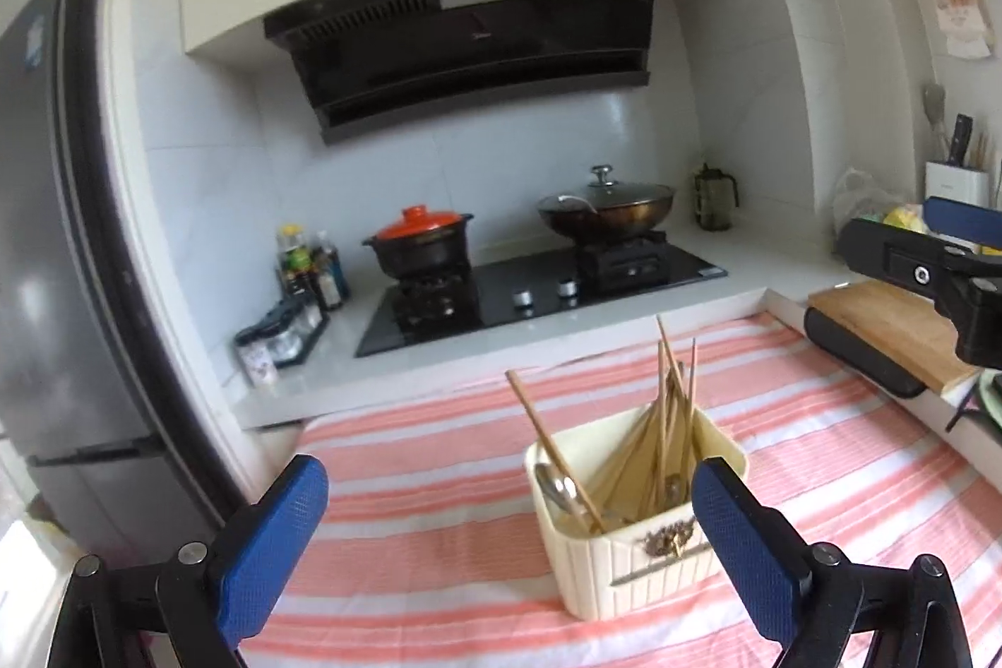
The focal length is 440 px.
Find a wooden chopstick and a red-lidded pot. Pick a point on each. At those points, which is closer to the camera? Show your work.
Wooden chopstick: at (555, 455), depth: about 36.4 cm
Red-lidded pot: at (426, 242), depth: about 86.4 cm
Depths: 36.4 < 86.4
Closer: wooden chopstick
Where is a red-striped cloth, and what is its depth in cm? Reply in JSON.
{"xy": [418, 650], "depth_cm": 30.9}
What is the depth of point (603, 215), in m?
0.824
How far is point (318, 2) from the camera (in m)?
0.612
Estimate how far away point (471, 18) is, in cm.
80.9
